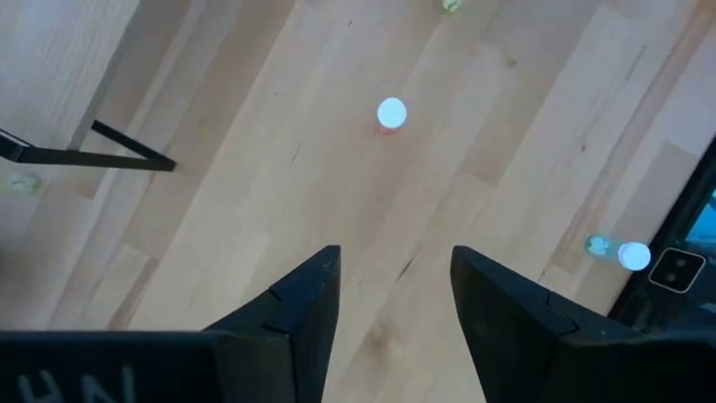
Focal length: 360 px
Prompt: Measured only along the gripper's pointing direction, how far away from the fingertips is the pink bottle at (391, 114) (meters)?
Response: Approx. 0.246 meters

